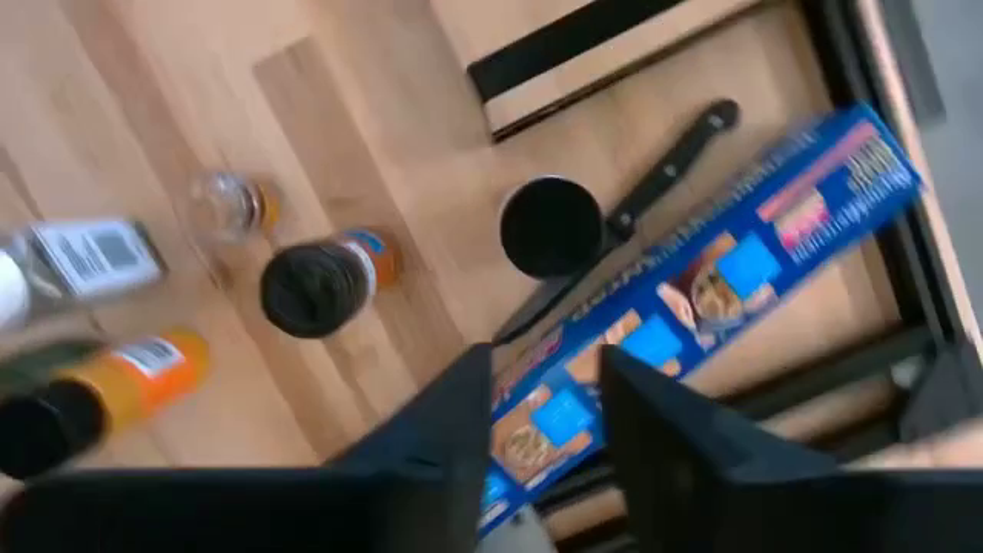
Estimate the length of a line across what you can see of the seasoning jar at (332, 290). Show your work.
Physical span ≈ 3.9 cm
Edge pixels: (319, 241), (342, 324)
Apparent span = √((342 - 319)² + (324 - 241)²) = 86 px
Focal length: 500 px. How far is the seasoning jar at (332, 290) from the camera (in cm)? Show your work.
Depth = focal length × physical span / apparent span = 500 × 3.9 / 86 = 22.7 cm
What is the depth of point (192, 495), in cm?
3.4
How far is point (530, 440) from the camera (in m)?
0.286
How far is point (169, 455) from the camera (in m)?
0.351
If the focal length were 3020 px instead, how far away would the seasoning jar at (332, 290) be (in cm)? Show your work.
Depth = focal length × physical span / apparent span = 3020 × 3.9 / 86 = 137.0 cm
